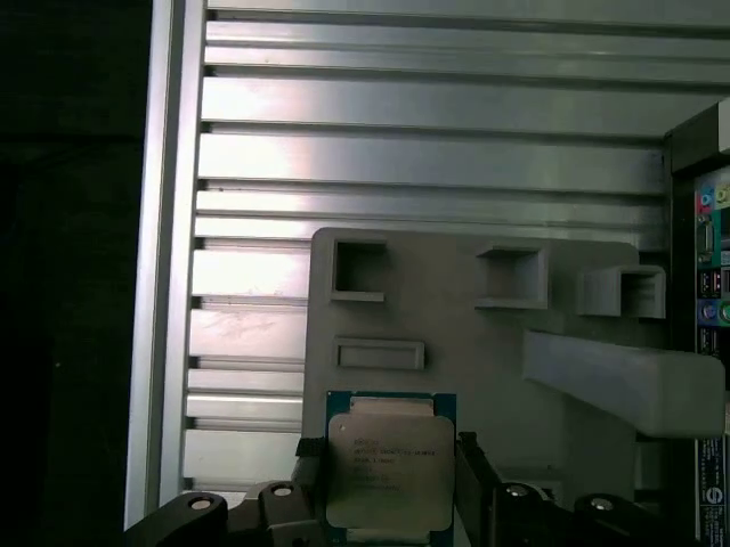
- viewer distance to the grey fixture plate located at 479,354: 0.295 meters
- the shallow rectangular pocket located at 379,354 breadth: 0.018 meters
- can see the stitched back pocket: NO
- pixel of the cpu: 389,465
